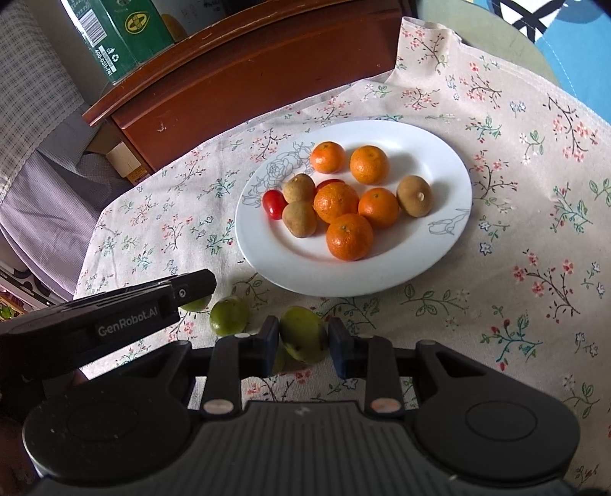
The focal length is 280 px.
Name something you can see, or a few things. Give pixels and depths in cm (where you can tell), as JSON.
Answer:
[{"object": "green fruit", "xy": [197, 304]}, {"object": "plate", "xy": [306, 267], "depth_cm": 20.4}]

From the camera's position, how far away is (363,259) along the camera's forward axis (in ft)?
0.637

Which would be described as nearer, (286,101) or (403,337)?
(403,337)

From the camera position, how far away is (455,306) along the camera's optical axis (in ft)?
0.521

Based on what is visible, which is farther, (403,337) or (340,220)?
(340,220)

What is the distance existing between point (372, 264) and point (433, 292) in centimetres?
4.5

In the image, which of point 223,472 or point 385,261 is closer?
point 223,472

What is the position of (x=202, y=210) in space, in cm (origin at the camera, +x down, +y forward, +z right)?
(-5.1, 30.1, -11.1)

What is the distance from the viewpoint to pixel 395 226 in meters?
0.202

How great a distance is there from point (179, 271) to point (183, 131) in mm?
225

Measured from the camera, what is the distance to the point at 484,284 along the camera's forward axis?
0.159m

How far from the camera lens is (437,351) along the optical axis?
79mm

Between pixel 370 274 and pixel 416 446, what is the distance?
142 millimetres

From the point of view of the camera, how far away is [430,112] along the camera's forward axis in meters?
0.275

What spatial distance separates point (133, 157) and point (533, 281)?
0.653 metres

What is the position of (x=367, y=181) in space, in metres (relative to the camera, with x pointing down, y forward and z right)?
(-0.061, 0.223, 0.055)

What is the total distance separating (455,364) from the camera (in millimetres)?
73

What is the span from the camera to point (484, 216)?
0.181m
